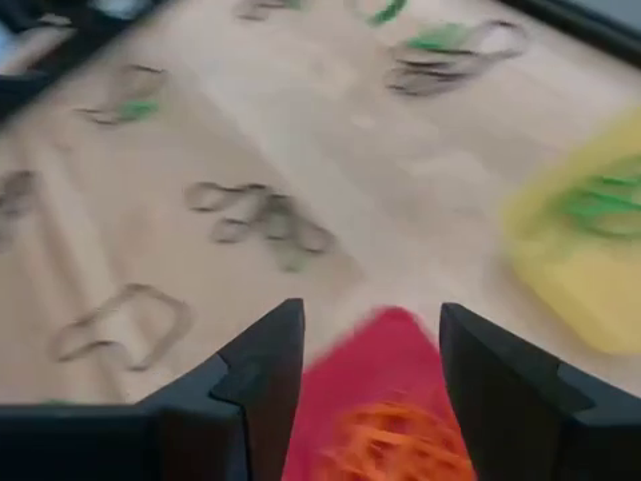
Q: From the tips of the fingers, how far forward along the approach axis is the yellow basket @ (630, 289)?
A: 178mm
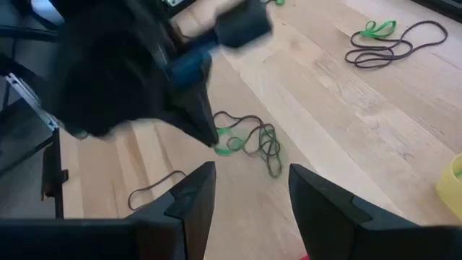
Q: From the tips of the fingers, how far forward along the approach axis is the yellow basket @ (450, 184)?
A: 98mm
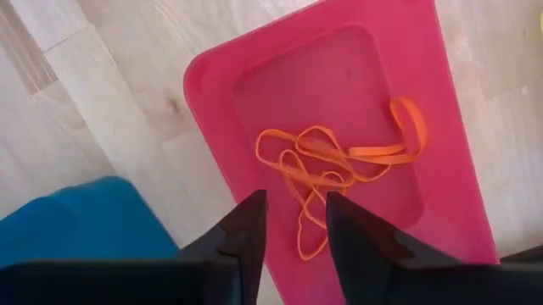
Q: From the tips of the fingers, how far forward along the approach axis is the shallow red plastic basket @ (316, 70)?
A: 110mm
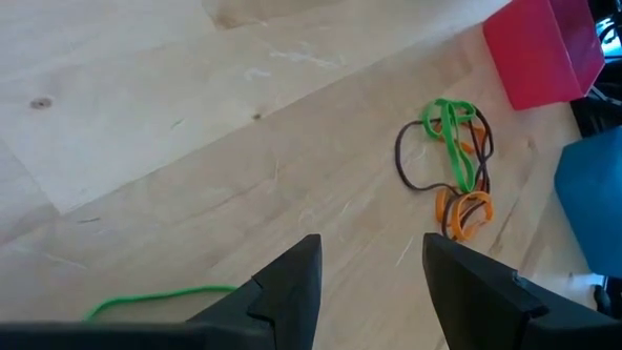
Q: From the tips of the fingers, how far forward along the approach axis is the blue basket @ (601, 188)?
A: 282mm
